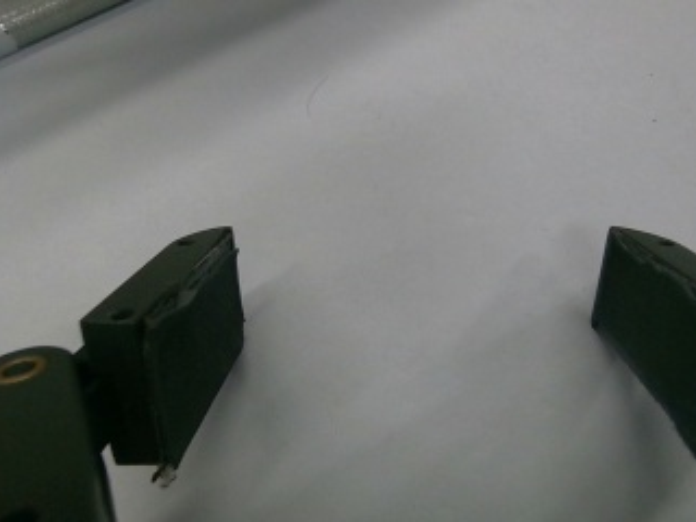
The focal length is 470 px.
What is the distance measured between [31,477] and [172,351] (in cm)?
2.4

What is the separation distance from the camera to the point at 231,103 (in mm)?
138

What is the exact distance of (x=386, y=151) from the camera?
0.413 ft

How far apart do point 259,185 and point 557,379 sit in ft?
0.279

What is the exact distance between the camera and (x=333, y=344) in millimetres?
104

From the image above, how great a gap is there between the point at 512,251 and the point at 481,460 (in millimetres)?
47

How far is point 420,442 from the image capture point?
9.3 cm

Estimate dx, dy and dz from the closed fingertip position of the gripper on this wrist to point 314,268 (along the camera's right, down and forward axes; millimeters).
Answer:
(-27, 0, 2)

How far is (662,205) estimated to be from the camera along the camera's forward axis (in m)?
0.111

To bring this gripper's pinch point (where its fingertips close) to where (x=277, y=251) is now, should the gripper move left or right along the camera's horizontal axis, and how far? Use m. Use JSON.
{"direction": "left", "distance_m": 0.036}

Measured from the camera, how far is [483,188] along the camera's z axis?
11.8 cm

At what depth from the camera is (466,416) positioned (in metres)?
0.094

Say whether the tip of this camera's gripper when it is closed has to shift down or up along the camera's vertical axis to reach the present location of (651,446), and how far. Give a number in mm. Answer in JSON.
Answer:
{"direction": "down", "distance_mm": 35}

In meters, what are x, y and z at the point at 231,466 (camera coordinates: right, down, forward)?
(-0.023, 0.040, 0.095)

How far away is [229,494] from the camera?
0.304 ft

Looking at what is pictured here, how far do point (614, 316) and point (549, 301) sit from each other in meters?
0.022

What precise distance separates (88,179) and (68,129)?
0.020 metres

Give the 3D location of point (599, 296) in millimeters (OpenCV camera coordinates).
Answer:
(50, 7, 90)

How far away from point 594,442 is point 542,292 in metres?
0.033

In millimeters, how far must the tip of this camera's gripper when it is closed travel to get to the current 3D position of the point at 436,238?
8

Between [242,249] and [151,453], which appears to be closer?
[151,453]

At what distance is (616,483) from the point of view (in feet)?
0.281

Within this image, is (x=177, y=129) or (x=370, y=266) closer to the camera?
(x=370, y=266)

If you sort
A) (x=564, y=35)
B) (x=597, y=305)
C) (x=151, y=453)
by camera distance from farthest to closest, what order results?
(x=564, y=35)
(x=597, y=305)
(x=151, y=453)

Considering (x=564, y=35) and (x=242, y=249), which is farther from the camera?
(x=564, y=35)

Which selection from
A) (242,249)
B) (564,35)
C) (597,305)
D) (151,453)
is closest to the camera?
(151,453)

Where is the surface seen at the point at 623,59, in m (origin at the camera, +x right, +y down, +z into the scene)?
(0.082, -0.060, 0.133)
